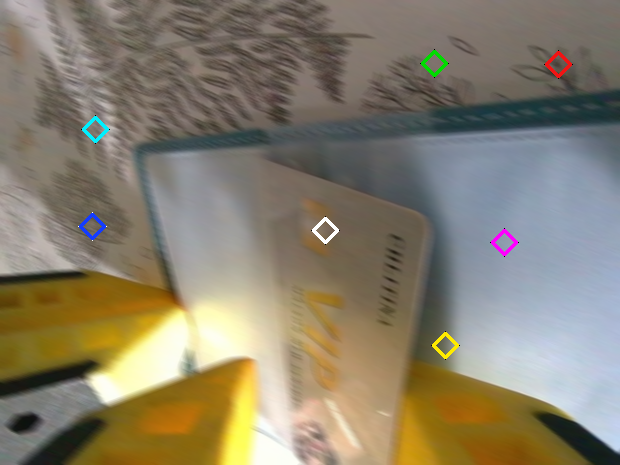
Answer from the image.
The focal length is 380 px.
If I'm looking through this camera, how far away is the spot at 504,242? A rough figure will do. Around 8 cm
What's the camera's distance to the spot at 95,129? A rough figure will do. Around 15 cm
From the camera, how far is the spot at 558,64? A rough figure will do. Around 7 cm
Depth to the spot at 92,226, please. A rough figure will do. Around 17 cm
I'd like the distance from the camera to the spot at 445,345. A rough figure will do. Around 9 cm
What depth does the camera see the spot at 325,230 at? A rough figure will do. Around 9 cm
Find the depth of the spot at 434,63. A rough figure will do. Around 8 cm
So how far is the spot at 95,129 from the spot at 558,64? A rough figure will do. Around 16 cm
